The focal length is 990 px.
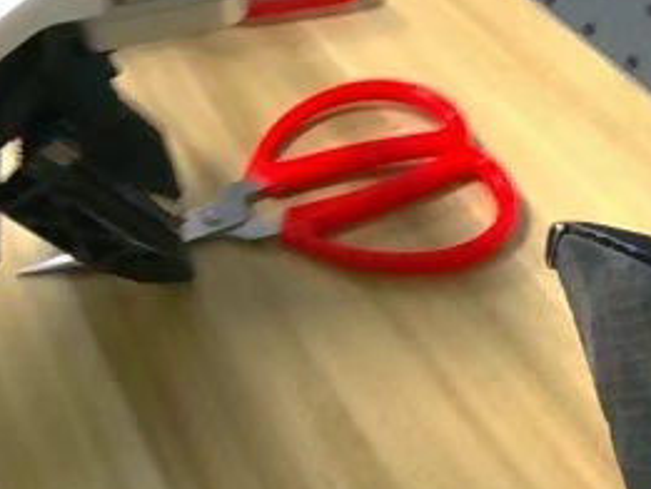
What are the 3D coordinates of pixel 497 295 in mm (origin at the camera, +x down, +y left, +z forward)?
(16, -52, 326)

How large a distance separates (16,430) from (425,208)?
15.6cm

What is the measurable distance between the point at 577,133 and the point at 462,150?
0.170 ft

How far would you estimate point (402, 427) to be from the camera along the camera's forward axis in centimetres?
28.8

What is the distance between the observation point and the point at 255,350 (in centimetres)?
29.9

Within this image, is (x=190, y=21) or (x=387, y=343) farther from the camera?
(x=387, y=343)

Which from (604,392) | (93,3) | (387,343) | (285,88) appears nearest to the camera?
(604,392)

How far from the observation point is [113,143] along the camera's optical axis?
27.5 centimetres

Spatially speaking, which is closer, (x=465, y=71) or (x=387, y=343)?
(x=387, y=343)

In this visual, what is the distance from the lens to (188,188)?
342 mm

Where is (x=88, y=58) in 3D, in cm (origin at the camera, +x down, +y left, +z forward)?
(-4.8, 6.1, 24.9)

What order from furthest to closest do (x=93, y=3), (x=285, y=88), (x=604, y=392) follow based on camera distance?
(x=285, y=88), (x=93, y=3), (x=604, y=392)

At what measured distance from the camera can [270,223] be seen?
1.088 feet

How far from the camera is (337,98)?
0.376 meters

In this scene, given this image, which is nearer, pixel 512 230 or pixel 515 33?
pixel 512 230

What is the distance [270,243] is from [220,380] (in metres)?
0.057

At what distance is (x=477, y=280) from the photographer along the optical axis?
1.078 ft

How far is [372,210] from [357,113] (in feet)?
0.182

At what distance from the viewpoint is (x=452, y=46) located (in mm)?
413

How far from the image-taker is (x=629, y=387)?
0.098m

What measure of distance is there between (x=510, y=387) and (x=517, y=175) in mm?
92

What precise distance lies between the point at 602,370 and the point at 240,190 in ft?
0.795

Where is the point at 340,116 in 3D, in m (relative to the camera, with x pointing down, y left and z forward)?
(-0.048, -0.005, 0.376)
